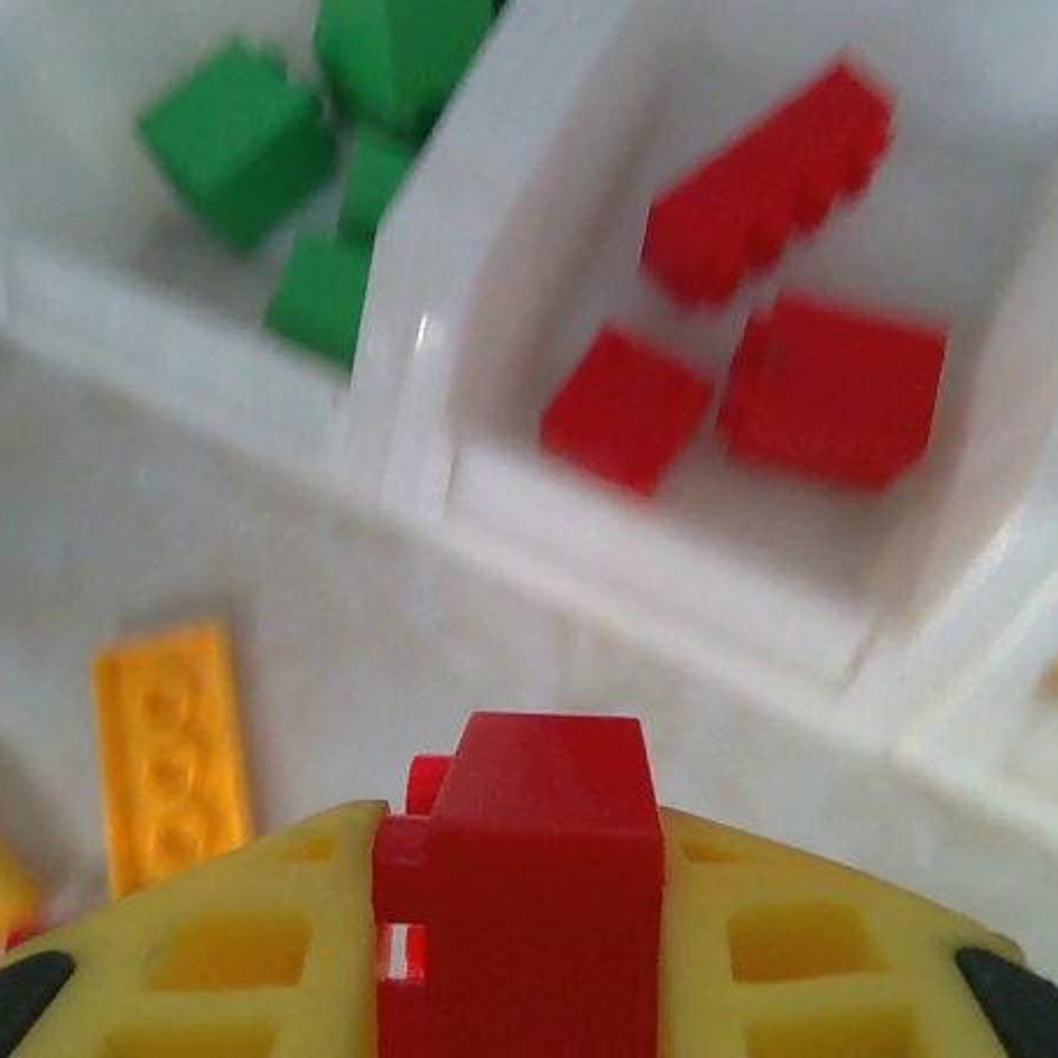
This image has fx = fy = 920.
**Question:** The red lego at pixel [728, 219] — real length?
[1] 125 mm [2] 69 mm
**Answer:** [2]

